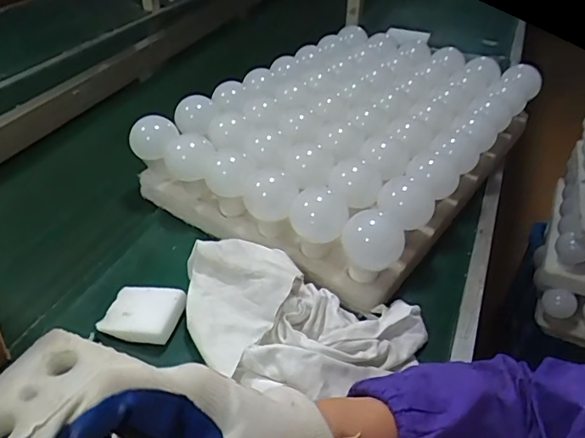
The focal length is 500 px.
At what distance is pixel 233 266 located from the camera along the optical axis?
498 mm

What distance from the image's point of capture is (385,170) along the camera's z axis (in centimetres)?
59.9

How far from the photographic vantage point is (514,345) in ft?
3.823

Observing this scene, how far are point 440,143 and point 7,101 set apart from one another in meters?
0.781

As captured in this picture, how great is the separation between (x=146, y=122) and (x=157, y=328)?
28.1 centimetres

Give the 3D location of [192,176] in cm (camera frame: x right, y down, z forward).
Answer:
(-12.0, -5.0, 60.2)

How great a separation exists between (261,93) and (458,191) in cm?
31.6

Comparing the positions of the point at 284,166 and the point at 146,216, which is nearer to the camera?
the point at 284,166

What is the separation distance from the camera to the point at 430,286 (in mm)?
579

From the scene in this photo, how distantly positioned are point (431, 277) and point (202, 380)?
0.419 meters

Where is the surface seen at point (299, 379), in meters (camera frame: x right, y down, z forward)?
(0.006, 0.140, 0.438)

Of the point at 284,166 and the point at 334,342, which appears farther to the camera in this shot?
the point at 284,166

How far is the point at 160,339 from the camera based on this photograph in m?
0.487

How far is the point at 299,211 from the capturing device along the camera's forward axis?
0.528 meters

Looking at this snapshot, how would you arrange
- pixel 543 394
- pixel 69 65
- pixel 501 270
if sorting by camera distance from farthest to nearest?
pixel 501 270
pixel 69 65
pixel 543 394

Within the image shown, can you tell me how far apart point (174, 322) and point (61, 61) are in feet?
2.640

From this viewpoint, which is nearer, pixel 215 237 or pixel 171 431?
pixel 171 431

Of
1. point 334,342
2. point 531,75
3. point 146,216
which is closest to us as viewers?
point 334,342

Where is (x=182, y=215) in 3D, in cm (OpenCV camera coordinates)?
(-14.3, -0.5, 65.1)

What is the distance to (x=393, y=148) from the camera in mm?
613

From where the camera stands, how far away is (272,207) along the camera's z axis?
53.5 centimetres

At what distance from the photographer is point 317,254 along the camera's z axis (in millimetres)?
555

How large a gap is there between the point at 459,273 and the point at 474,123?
8.14 inches
